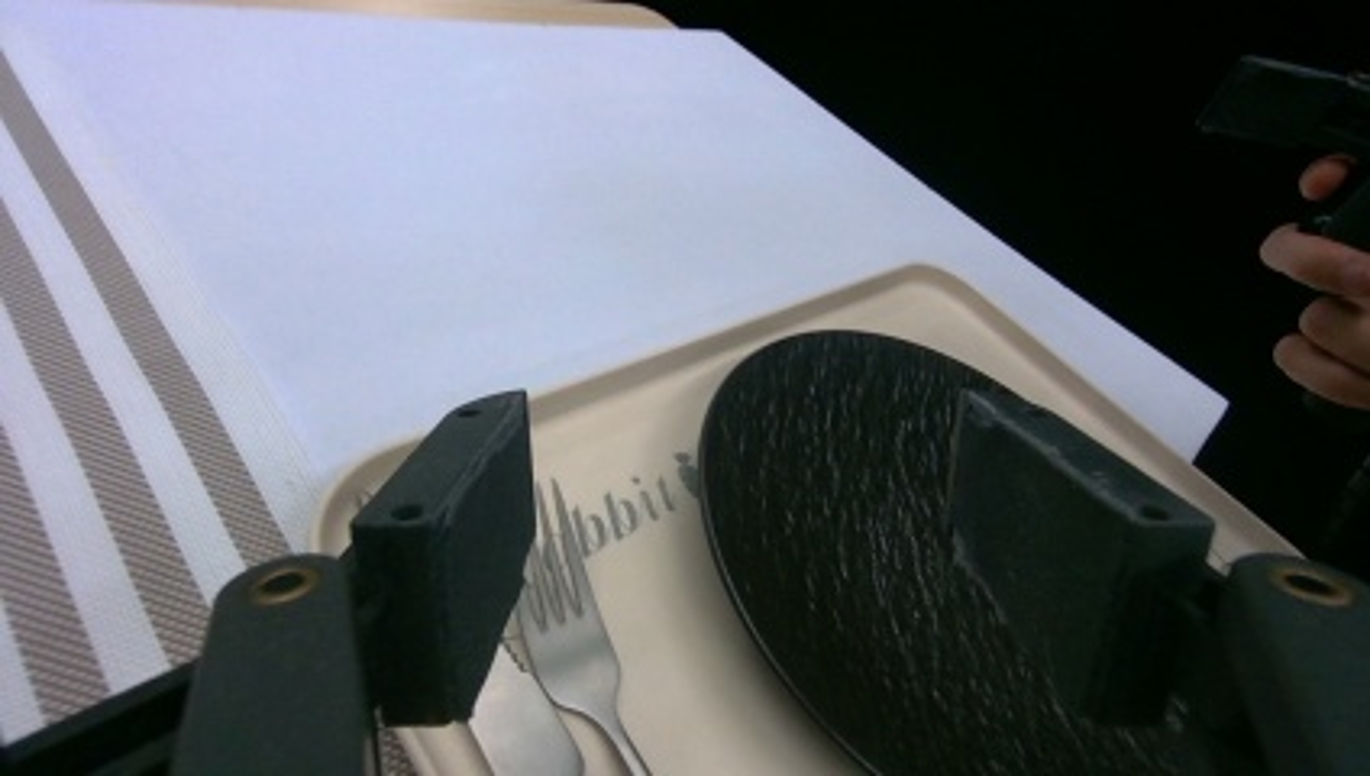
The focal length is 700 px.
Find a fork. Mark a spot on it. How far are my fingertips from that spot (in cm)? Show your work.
Where the fingertips would meet: pixel (744, 435), depth ≈ 11.4 cm
Fork: pixel (567, 641), depth ≈ 20.2 cm
Forward = object depth − fingertip depth = 20.2 − 11.4 = 8.8 cm
Right of the fingertips ≈ -4.4 cm
Down from the fingertips ≈ 6.5 cm
Straight-line distance = √(forward² + right² + down²) = √(8.8² + (-4.4)² + 6.5²) = 11.8 cm
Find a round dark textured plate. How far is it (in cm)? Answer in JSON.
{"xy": [883, 638], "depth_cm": 22.7}
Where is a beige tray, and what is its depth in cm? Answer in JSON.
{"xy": [715, 719], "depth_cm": 20.2}
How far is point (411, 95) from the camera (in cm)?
38.5
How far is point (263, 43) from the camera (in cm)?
36.8
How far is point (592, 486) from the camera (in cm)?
24.3
